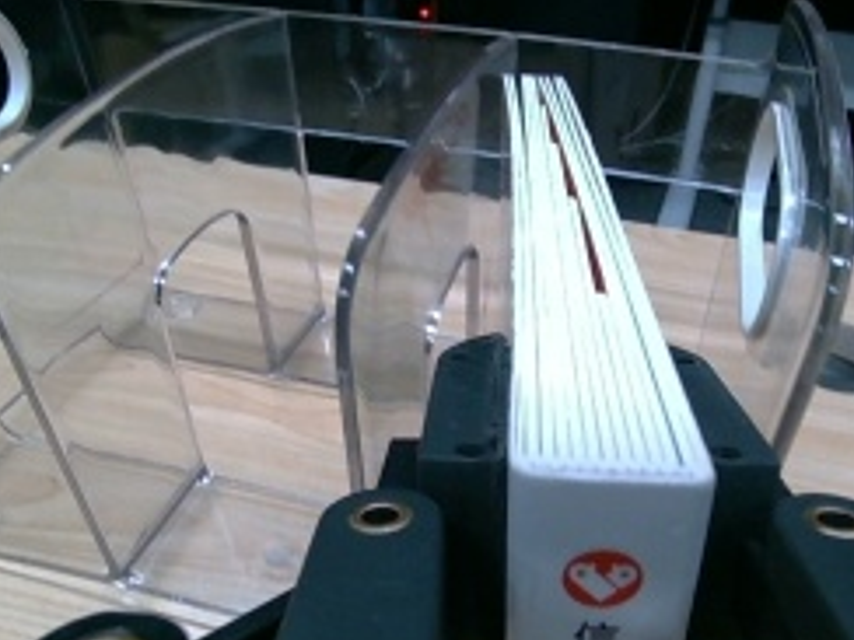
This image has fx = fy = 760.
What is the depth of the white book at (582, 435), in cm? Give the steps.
True span ≈ 1.9 cm
Opposite edges: (509, 435), (701, 435)
Span in the image = 701 - 509 = 192 px
Distance from the camera = focal length × true span / span in the image = 760 × 1.9 / 192 = 7.5 cm
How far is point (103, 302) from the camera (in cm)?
19.1
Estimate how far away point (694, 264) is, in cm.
36.9
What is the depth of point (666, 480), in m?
0.071
